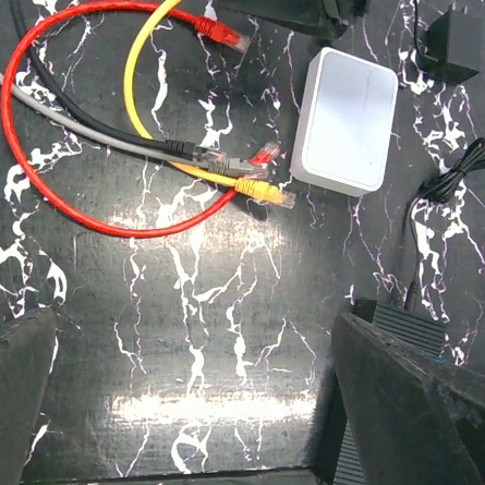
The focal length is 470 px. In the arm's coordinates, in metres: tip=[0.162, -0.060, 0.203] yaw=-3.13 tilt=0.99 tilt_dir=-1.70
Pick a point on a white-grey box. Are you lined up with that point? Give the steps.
White-grey box: pixel (344, 122)
Going straight down, the gripper lands at: (137, 315)
Gap right in the picture: about 0.155 m
Gap up in the picture: about 0.148 m
Picture right, in the arm's axes = (cos(yaw), sin(yaw)) = (cos(-3.13), sin(-3.13)) = (-1.000, -0.012)
Picture up, in the arm's axes = (-sin(yaw), cos(yaw)) = (0.012, -1.000)
Move = gap right * picture right + gap up * picture up = 0.155 * (-1.000, -0.012) + 0.148 * (0.012, -1.000) = (-0.153, -0.150) m
Target = tip + move = (0.162, -0.060) + (-0.153, -0.150) = (0.009, -0.210) m
Length of the move = sqrt((-0.153)^2 + (-0.150)^2) = 0.214 m
Lined up (within 0.02 m)? 0.214 >= 0.02, so no
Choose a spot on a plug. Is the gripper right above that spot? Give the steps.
Plug: pixel (274, 197)
Going straight down, the gripper lands at: (137, 315)
Gap right in the picture: about 0.093 m
Gap up in the picture: about 0.084 m
Picture right, in the arm's axes = (cos(yaw), sin(yaw)) = (cos(-3.13), sin(-3.13)) = (-1.000, -0.012)
Picture up, in the arm's axes = (-sin(yaw), cos(yaw)) = (0.012, -1.000)
Move = gap right * picture right + gap up * picture up = 0.093 * (-1.000, -0.012) + 0.084 * (0.012, -1.000) = (-0.092, -0.085) m
Target = tip + move = (0.162, -0.060) + (-0.092, -0.085) = (0.070, -0.145) m
Length of the move = sqrt((-0.092)^2 + (-0.085)^2) = 0.125 m
Lined up (within 0.02 m)? 0.125 >= 0.02, so no
